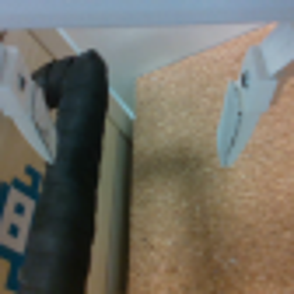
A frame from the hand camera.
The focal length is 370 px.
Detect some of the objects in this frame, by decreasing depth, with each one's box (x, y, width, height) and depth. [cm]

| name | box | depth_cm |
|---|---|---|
| cork board | [130, 24, 164, 270] | 31.9 |
| black wrapped handle | [21, 52, 87, 242] | 17.0 |

